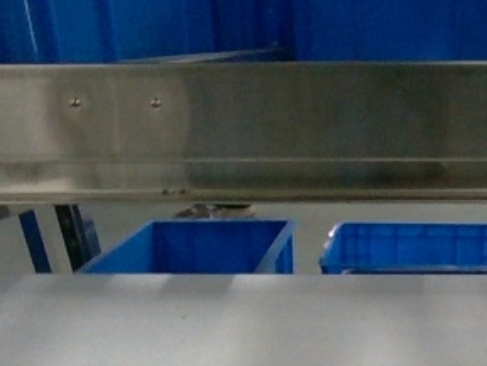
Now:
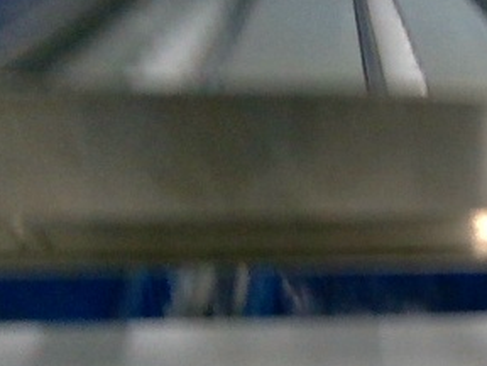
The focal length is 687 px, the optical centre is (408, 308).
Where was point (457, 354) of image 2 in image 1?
out of view
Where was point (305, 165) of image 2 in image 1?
[368, 118]
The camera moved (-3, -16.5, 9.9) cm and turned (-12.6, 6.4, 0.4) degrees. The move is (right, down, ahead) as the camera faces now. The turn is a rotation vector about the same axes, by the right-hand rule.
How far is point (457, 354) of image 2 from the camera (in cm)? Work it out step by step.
Match in image 1: out of view, so can't triangulate
Depth by eye ≈ 44.5 cm
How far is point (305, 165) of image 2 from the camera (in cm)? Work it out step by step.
Match in image 1: (368, 118)
Lens distortion: small
Without the rotation = (368, 118) rotated by (12.6, -6.4, -0.4) degrees = (280, -62)
Disparity in y = -62 - 165 = -227 px
Pixels from centre = -62 - 308 = -370 px
Depth = (focal length × move down - pixels from centre × move ahead) / disparity = (687 × (-16.5) - (-370) × 9.9) / (-227) = (-11335.5 - (-3663)) / (-227) = -7672.5 / (-227) = 33.8 cm
